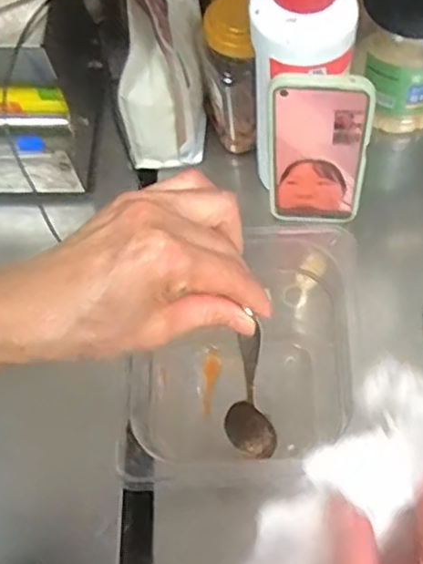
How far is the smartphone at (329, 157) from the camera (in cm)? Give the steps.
Opposite edges: (322, 75), (322, 222)
Actual size across the line of sight ≈ 12.2 cm
Size in the image = 222 - 75 = 147 px
Focal length ≈ 640 px
Distance from the camera = focal length × actual size / size in the image = 640 × 12.2 / 147 = 53.1 cm
